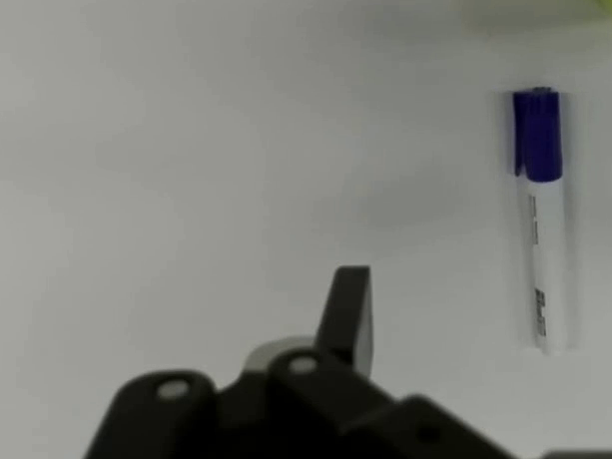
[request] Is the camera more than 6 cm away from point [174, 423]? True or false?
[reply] True.
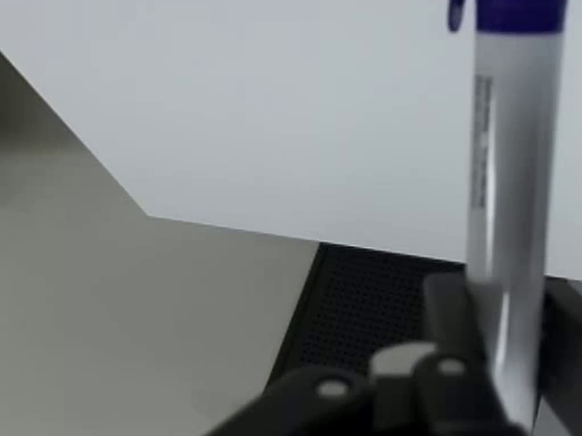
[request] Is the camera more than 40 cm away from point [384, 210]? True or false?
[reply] True.
